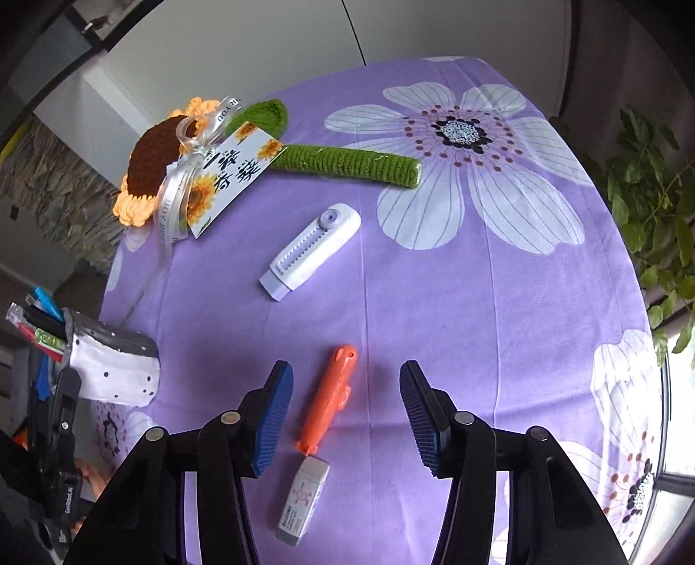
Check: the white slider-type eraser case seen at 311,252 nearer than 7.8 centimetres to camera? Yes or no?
No
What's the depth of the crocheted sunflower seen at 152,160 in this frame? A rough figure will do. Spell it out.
Twenty-three centimetres
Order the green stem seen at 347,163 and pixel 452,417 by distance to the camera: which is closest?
Pixel 452,417
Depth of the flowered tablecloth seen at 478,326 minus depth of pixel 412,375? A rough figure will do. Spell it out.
Three centimetres
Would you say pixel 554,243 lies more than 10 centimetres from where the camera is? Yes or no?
Yes
